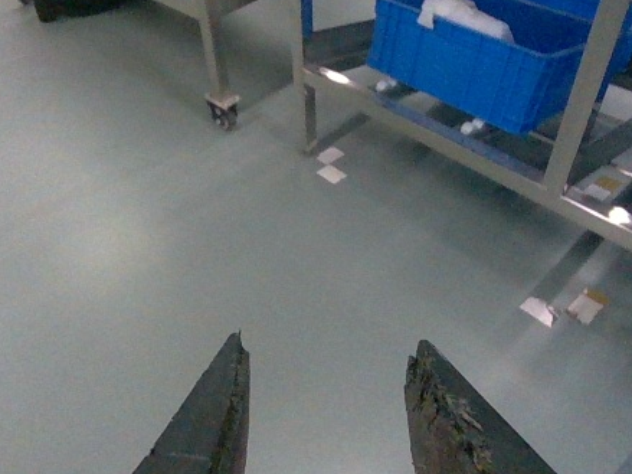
Judging by depth only, is the spot at (618,32) nearer to the viewer than the spot at (514,287)?
Yes.
Okay, how far behind the spot at (588,339) does the spot at (392,87) sit, in metres?
0.19
Please report the distance between the lens and the spot at (318,87). Give it in metres.
1.38
camera to the spot at (223,356) longer than camera to the spot at (304,107)?
No.
Tell me the distance between the spot at (304,107) and the spot at (392,87). Give it in metres.
0.24
